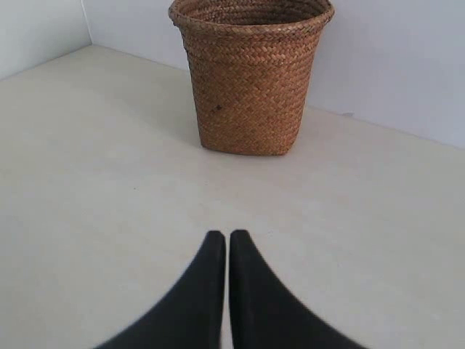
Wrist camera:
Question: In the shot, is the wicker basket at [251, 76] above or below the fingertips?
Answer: above

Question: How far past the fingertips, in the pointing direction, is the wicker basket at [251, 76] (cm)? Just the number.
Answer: 44

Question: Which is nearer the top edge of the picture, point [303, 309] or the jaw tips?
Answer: the jaw tips

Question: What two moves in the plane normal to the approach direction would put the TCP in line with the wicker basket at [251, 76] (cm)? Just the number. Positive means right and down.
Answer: [4, 0]

